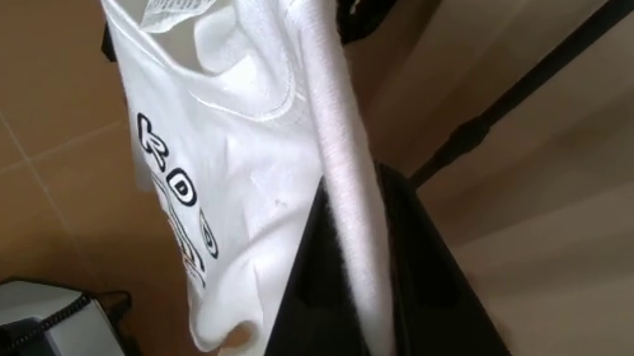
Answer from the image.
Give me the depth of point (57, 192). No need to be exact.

Estimated at 1.08 meters.

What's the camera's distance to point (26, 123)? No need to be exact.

Its depth is about 1.12 meters.

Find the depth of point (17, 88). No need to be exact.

1.15 meters from the camera.

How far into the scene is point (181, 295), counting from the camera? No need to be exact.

I'd say 1.07 meters.

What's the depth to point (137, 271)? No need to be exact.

I'd say 1.06 meters.

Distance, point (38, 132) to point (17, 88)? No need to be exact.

Close to 0.15 meters.

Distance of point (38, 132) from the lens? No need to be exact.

1.12 meters from the camera.

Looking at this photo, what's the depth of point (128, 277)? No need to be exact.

It's roughly 1.05 meters from the lens.

